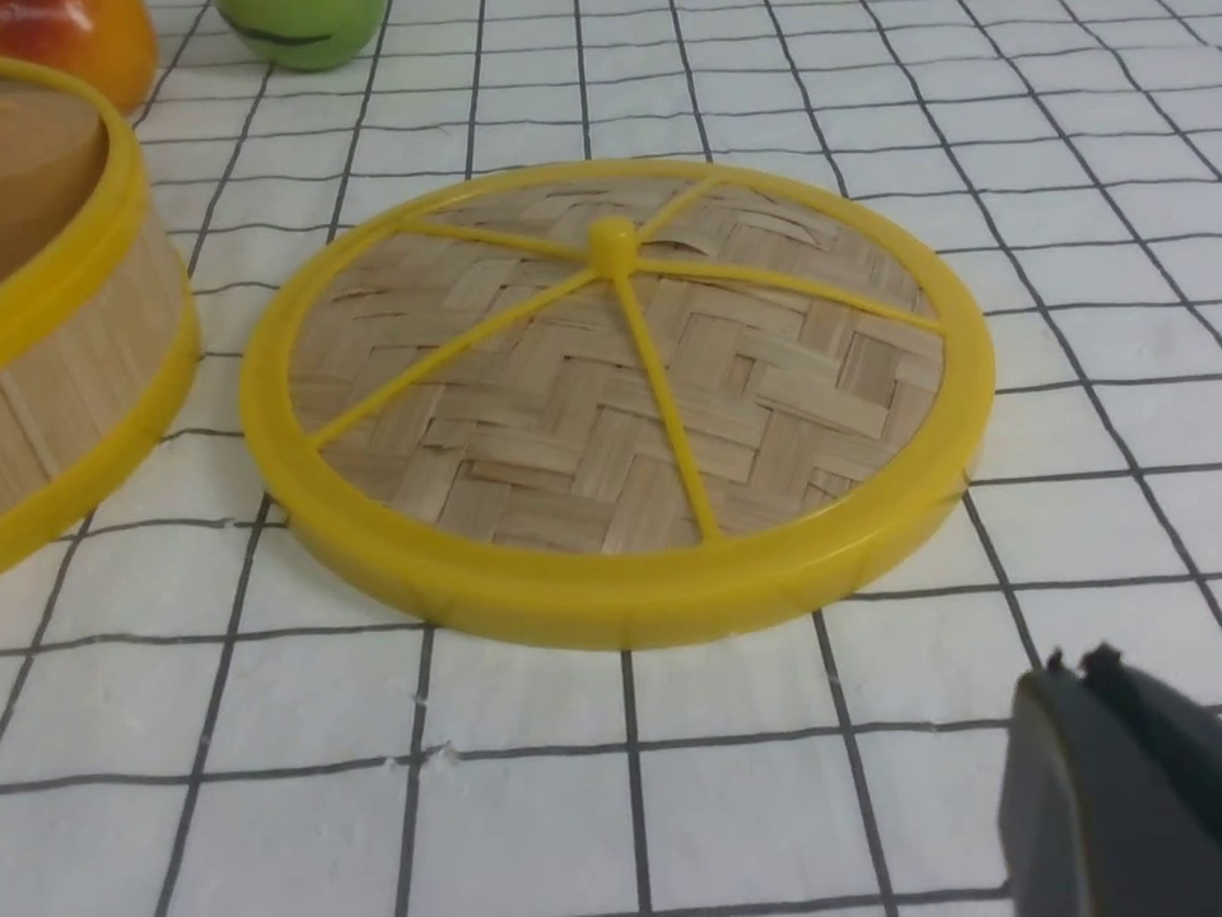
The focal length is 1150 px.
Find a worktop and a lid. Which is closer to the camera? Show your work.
Worktop: pixel (1193, 254), depth ≈ 40.3 cm
Lid: pixel (618, 382), depth ≈ 30.7 cm
Comparison: 30.7 < 40.3
Closer: lid
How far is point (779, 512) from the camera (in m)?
0.283
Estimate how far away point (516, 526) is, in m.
0.282
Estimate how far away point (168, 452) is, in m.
0.342
